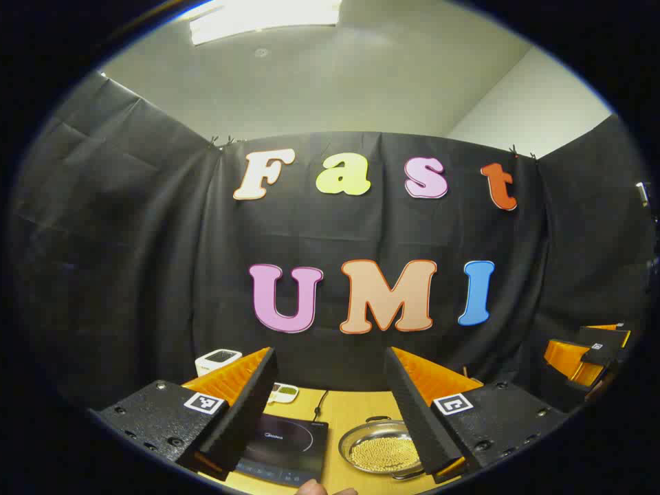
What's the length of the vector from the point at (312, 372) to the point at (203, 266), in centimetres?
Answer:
I get 70.4 cm.
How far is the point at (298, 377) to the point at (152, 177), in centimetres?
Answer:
Just about 116.4 cm.
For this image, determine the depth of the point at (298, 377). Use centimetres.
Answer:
72.9 cm, roughly.
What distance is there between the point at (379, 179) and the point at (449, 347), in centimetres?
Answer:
Just about 82.9 cm.
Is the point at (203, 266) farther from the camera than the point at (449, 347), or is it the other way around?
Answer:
The point at (203, 266) is deeper.
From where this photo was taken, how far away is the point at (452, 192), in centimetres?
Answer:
Its depth is about 78.0 cm.
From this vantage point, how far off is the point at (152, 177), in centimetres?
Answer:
Maybe 70.4 cm.
